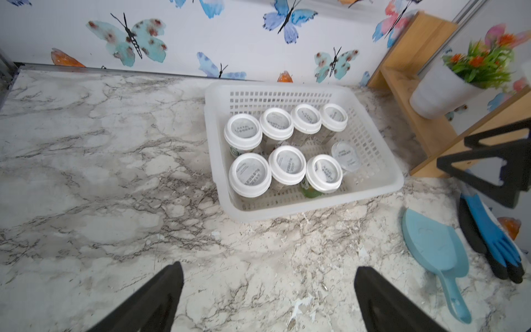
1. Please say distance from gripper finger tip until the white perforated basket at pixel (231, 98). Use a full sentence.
Measured at the fingertips, my distance to the white perforated basket at pixel (231, 98) is 35.1 centimetres.
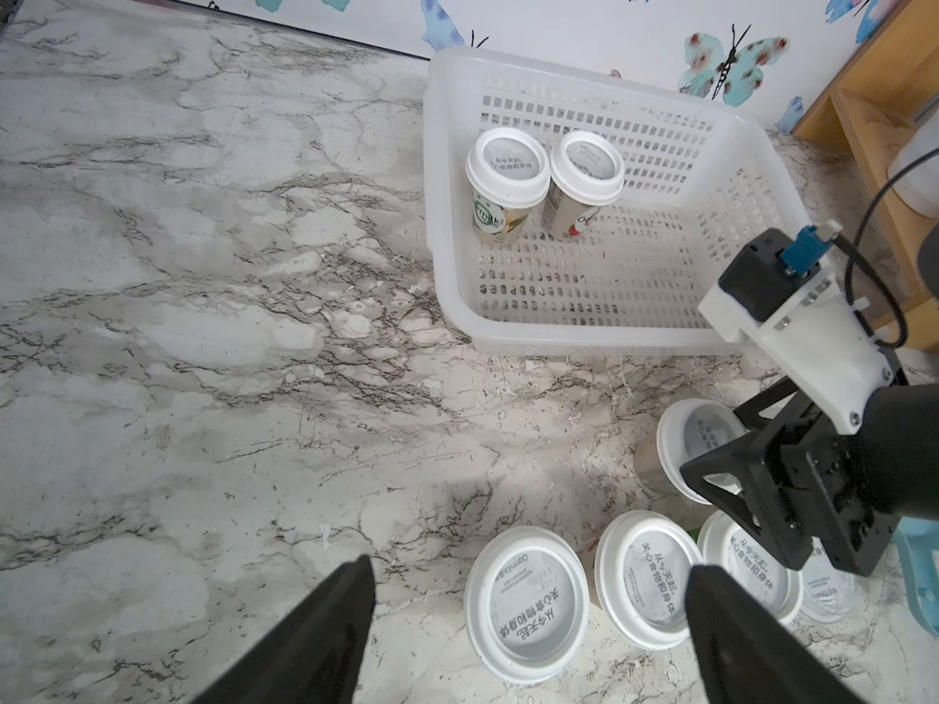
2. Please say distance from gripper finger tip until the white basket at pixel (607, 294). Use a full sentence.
Measured at the fingertips, my distance to the white basket at pixel (607, 294) is 34.1 centimetres.
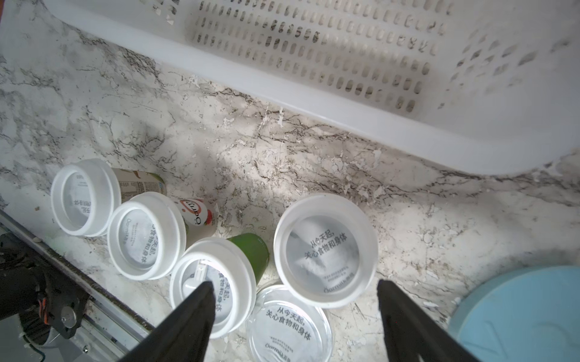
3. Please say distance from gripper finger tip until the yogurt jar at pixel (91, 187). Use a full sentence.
Measured at the fingertips, my distance to the yogurt jar at pixel (91, 187) is 20.3 centimetres.
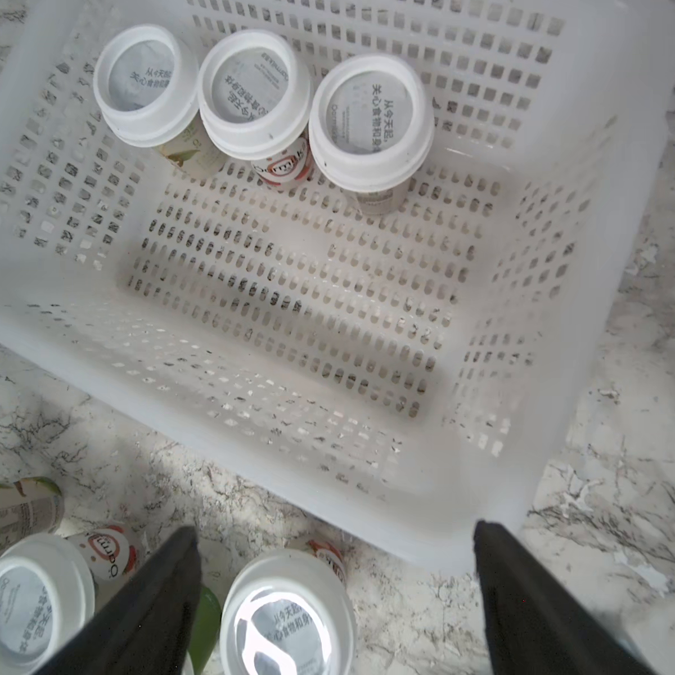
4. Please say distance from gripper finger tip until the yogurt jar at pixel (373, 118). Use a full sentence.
Measured at the fingertips, my distance to the yogurt jar at pixel (373, 118) is 19.9 centimetres.
